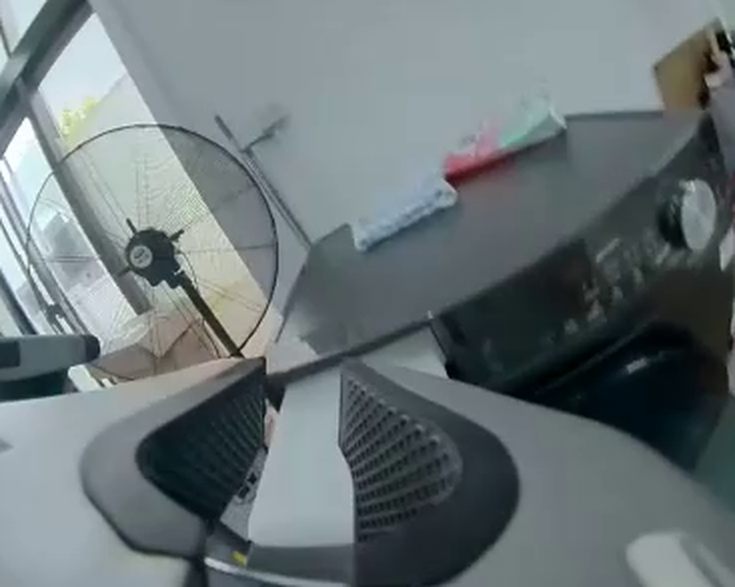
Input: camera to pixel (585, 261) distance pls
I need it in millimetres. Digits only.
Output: 252
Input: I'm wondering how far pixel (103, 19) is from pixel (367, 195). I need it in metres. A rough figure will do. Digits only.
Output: 1.27
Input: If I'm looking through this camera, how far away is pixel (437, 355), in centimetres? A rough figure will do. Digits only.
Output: 29
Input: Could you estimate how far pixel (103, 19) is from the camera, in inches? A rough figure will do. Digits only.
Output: 22
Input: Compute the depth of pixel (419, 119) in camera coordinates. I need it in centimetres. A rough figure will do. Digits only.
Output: 84
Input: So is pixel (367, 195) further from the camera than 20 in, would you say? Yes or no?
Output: Yes.
